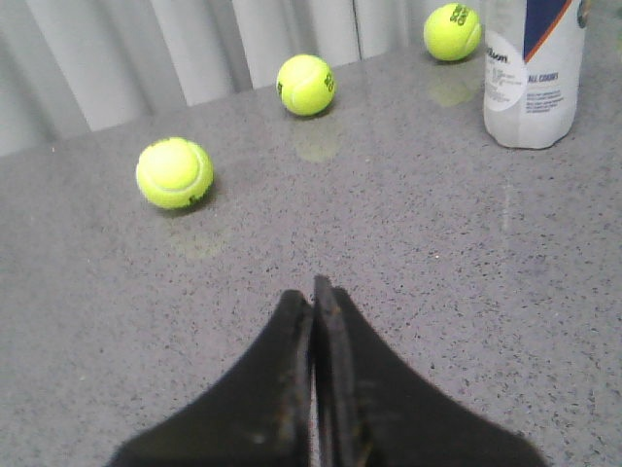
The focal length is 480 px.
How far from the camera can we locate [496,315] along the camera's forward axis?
0.294 m

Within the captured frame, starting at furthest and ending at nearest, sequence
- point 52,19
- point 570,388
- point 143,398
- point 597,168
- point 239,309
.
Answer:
1. point 52,19
2. point 597,168
3. point 239,309
4. point 143,398
5. point 570,388

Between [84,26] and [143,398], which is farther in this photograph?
[84,26]

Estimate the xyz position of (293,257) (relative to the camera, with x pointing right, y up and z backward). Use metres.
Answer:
(-0.014, -0.036, -0.372)

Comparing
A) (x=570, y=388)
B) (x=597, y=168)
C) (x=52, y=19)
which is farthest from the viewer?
(x=52, y=19)

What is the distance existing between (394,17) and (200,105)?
292mm

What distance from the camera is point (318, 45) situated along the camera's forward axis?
2.167ft

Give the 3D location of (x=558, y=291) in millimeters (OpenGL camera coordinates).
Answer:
(154, -50, -300)

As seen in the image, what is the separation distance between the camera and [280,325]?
0.323ft

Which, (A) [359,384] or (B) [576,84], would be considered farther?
(B) [576,84]

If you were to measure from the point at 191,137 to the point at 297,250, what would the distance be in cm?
27.2

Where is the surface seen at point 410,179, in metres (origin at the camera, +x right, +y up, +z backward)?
(0.088, 0.029, -0.423)

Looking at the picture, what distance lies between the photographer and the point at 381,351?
87 millimetres

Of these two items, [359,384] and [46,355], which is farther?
[46,355]

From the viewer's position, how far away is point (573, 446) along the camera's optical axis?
0.749ft

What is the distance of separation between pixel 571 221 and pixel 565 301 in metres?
0.077

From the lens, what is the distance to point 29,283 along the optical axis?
41.2cm

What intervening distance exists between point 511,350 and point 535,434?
1.92 inches

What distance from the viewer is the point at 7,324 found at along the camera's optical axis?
377 mm

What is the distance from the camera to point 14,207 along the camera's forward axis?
0.523 m

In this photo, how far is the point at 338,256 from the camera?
363 mm

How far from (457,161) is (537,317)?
0.179 meters

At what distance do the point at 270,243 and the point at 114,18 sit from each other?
39.7cm
